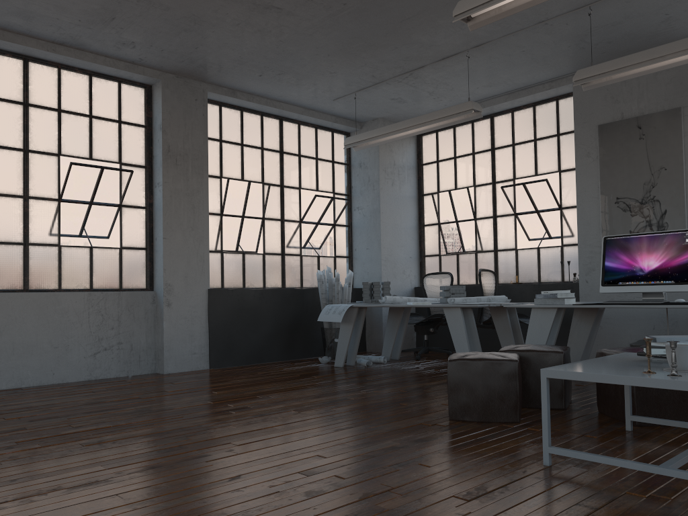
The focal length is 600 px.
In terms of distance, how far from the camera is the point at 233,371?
648 centimetres

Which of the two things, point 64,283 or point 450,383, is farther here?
point 64,283

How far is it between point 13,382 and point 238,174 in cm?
340

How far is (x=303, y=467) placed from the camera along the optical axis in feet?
9.19

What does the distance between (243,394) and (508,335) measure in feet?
8.92

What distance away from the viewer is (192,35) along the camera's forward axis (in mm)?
5570

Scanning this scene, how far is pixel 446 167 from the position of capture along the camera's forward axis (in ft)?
27.8

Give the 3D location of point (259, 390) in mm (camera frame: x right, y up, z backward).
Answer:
(-736, -1000, -5158)

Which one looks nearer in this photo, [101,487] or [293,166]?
[101,487]

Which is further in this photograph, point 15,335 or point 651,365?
point 15,335

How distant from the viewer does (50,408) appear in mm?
4442

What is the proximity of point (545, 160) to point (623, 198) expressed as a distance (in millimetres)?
1269

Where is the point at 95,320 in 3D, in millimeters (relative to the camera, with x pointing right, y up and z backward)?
(-2520, -462, -6046)

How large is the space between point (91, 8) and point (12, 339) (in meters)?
3.04

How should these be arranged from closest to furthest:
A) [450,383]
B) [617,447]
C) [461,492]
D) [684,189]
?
[461,492] → [617,447] → [450,383] → [684,189]

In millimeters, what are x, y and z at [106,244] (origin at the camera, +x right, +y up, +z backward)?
(-6672, 834, -16730)

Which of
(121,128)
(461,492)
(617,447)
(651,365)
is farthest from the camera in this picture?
(121,128)

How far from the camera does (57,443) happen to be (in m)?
3.35

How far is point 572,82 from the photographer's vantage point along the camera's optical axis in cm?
679

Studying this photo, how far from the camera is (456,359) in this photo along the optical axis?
3.76 metres

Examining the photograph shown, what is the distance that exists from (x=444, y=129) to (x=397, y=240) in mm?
1726

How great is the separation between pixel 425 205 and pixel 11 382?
18.8ft

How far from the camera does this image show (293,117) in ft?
25.8
